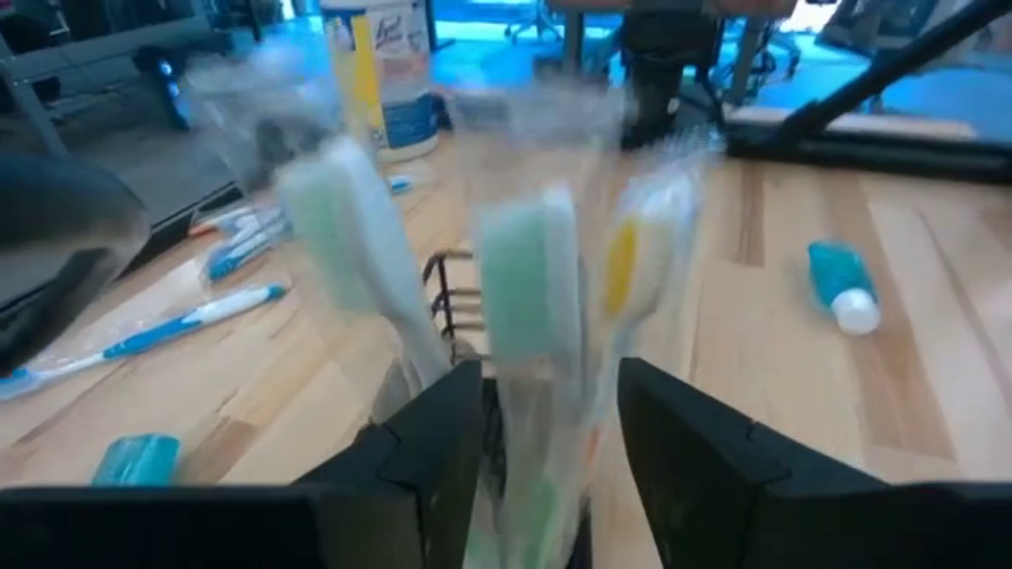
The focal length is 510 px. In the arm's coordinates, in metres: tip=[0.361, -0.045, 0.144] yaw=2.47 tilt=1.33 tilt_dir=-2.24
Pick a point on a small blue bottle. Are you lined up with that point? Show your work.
Small blue bottle: at (842, 278)
Where the gripper would land if it went straight down: below the picture
Error right in the picture ≈ 0.217 m
Error up in the picture ≈ 0.216 m
Picture right, in the arm's axes = (cos(yaw), sin(yaw)) = (cos(2.47), sin(2.47)) = (-0.783, 0.622)
Picture up, in the arm's axes = (-sin(yaw), cos(yaw)) = (-0.622, -0.783)
Move = error right × picture right + error up × picture up = 0.217 × (-0.783, 0.622) + 0.216 × (-0.622, -0.783) = (-0.304, -0.034) m
Target = tip + move = (0.361, -0.045) + (-0.304, -0.034) = (0.057, -0.079) m
Distance to move = √((-0.304)² + (-0.034)²) = 0.306 m
Lined up (within 0.02 m)? 0.306 ≥ 0.02, so no
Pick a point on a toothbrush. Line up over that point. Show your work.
Toothbrush: at (26, 381)
Where the gripper would land if it went straight down: below the picture
Error right in the picture ≈ -0.315 m
Error up in the picture ≈ 0.150 m
Picture right, in the arm's axes = (cos(yaw), sin(yaw)) = (cos(2.47), sin(2.47)) = (-0.783, 0.622)
Picture up, in the arm's axes = (-sin(yaw), cos(yaw)) = (-0.622, -0.783)
Move = error right × picture right + error up × picture up = -0.315 × (-0.783, 0.622) + 0.150 × (-0.622, -0.783) = (0.153, -0.313) m
Target = tip + move = (0.361, -0.045) + (0.153, -0.313) = (0.514, -0.358) m
Distance to move = √(0.153² + (-0.313)²) = 0.348 m
Lined up before the move (within 0.02 m)? 0.348 ≥ 0.02, so no
